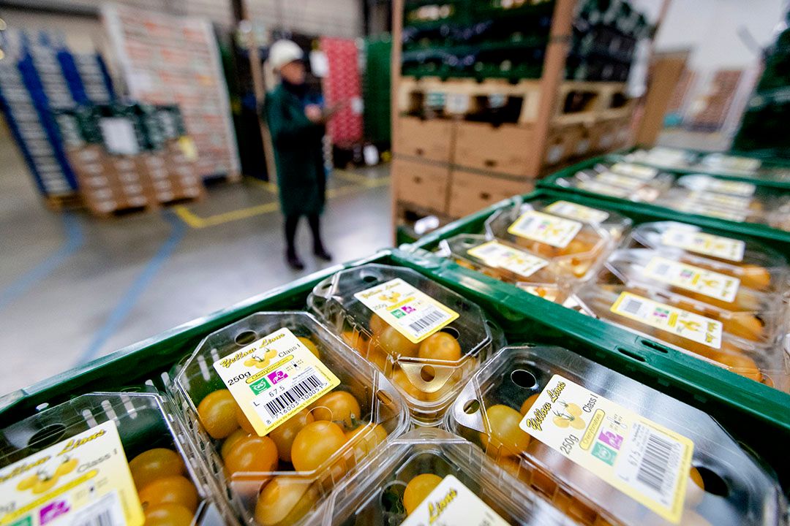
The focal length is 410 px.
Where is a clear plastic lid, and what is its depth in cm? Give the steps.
Position in the image: (408, 332)
Endpoints: (328, 278), (470, 373)
Span in pixels = √((470 − 328)² + (373 − 278)²) = 171 px
Physical span ≈ 11.7 cm
Depth = focal length × physical span / span in pixels = 410 × 11.7 / 171 = 28.1 cm
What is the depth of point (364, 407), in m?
0.248
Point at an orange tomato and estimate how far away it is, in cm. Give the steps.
Position in the image: (170, 493)
Endpoints: (138, 493), (197, 493)
Span in pixels = 197 − 138 = 59 px
Physical span ≈ 3.1 cm
Depth = focal length × physical span / span in pixels = 410 × 3.1 / 59 = 21.5 cm
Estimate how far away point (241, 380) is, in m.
0.244
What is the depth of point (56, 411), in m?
0.233
